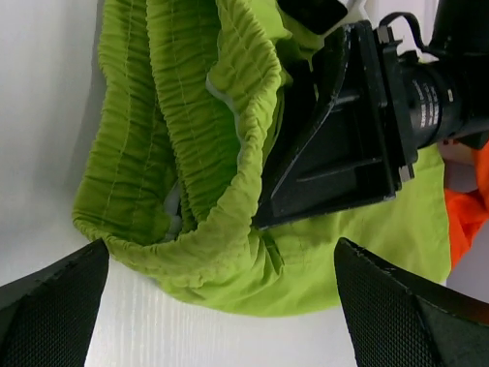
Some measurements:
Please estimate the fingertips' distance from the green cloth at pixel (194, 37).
Looks like 4.0 inches.
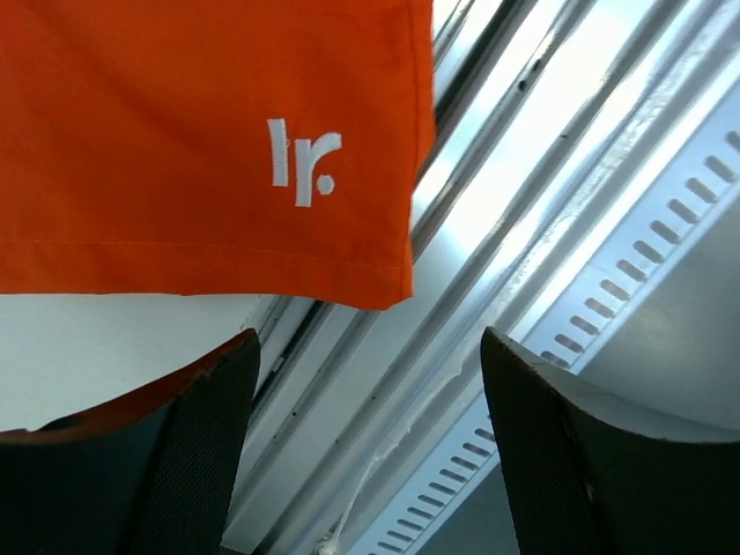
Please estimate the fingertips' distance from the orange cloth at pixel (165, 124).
Looks like 4.3 inches.
